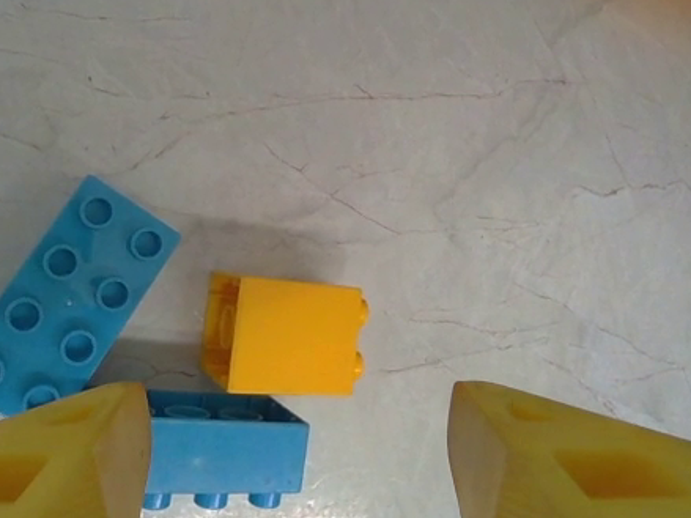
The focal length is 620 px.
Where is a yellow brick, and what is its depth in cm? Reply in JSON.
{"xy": [287, 336], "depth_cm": 17.4}
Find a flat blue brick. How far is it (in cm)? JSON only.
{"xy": [60, 296], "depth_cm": 16.2}
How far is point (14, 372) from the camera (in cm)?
15.6
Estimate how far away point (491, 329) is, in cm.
24.0
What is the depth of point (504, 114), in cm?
25.1
